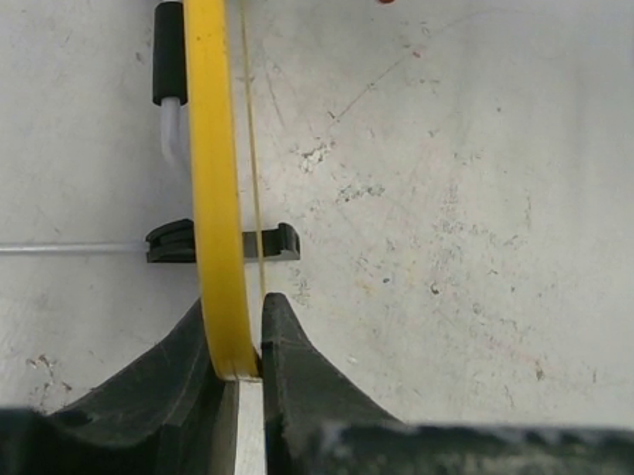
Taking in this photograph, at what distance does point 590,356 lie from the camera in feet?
1.263

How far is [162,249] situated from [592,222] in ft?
0.942

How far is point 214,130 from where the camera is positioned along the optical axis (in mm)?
79

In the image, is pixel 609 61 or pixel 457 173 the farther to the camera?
pixel 609 61

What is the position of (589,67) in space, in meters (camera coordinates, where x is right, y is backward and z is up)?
(0.195, -0.455, 0.123)

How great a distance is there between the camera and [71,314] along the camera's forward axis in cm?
26.0

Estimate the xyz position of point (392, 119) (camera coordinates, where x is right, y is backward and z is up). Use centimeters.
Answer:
(4.4, -36.5, 7.0)

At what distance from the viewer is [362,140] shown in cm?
35.2

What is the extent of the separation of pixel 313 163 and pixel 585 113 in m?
0.221

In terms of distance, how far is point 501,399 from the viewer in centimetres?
34.8

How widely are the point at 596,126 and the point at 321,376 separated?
409 millimetres

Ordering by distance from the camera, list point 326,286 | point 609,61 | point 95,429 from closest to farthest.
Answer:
1. point 95,429
2. point 326,286
3. point 609,61

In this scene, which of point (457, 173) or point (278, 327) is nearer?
point (278, 327)

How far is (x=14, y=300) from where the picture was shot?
0.826 feet

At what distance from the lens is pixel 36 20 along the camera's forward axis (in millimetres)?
285

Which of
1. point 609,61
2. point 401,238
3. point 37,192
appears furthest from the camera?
point 609,61

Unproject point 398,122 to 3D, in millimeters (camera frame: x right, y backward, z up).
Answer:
(47, -366, 68)

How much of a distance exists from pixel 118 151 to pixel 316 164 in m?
0.106

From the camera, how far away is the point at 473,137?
1.276ft

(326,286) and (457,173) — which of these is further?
(457,173)

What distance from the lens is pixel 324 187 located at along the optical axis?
1.092 ft

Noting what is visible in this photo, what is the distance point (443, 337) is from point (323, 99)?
14.8cm

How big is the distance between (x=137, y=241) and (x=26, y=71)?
96 millimetres
